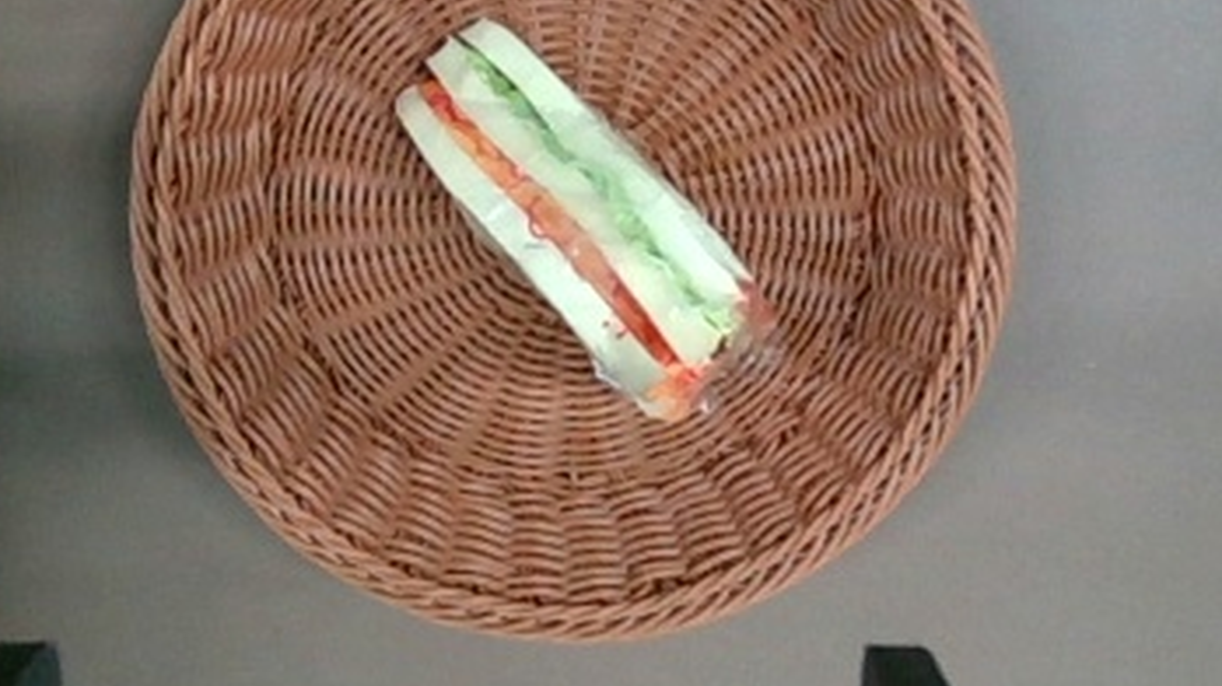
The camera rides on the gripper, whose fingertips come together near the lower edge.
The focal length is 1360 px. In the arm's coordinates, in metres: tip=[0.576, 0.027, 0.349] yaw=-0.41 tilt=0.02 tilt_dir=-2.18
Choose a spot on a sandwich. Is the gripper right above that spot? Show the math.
Sandwich: pixel (579, 222)
Where the gripper would land: (531, 254)
Error right in the image ≈ 0.015 m
Error up in the image ≈ 0.010 m
Image right, in the arm's axes = (cos(yaw), sin(yaw)) = (cos(-0.41), sin(-0.41)) = (0.917, -0.399)
Image up, in the arm's axes = (-sin(yaw), cos(yaw)) = (0.399, 0.917)
Move = error right × image right + error up × image up = 0.015 × (0.917, -0.399) + 0.010 × (0.399, 0.917) = (0.018, 0.003) m
New position = tip + move = (0.576, 0.027) + (0.018, 0.003) = (0.594, 0.030) m
Distance to move = √(0.018² + 0.003²) = 0.018 m
Lined up (within 0.02 m)? 0.018 < 0.02, so yes
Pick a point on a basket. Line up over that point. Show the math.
Basket: pixel (285, 421)
Where the gripper would land: (531, 254)
Error right in the image ≈ -0.089 m
Error up in the image ≈ -0.071 m
Image right, in the arm's axes = (cos(yaw), sin(yaw)) = (cos(-0.41), sin(-0.41)) = (0.917, -0.399)
Image up, in the arm's axes = (-sin(yaw), cos(yaw)) = (0.399, 0.917)
Move = error right × image right + error up × image up = -0.089 × (0.917, -0.399) + (-0.071) × (0.399, 0.917) = (-0.110, -0.030) m
New position = tip + move = (0.576, 0.027) + (-0.110, -0.030) = (0.466, -0.003) m
Distance to move = √((-0.110)² + (-0.030)²) = 0.114 m
Lined up to begin with (within 0.02 m)? 0.114 ≥ 0.02, so no
